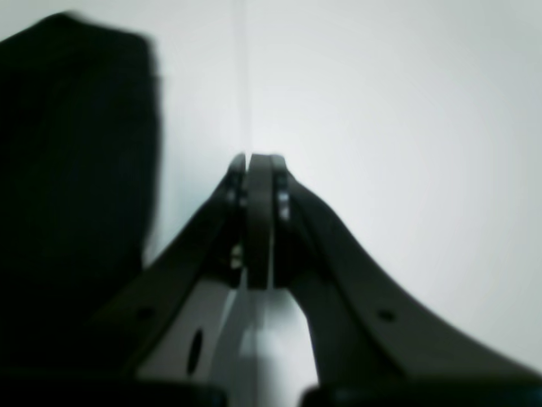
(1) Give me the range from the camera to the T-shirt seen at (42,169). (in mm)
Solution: 191 mm
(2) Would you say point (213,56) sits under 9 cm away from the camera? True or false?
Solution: false
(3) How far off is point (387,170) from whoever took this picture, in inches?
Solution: 8.2 in
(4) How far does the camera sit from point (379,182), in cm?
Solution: 20.7 cm
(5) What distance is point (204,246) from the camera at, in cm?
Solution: 7.6 cm
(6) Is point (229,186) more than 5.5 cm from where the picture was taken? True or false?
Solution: true
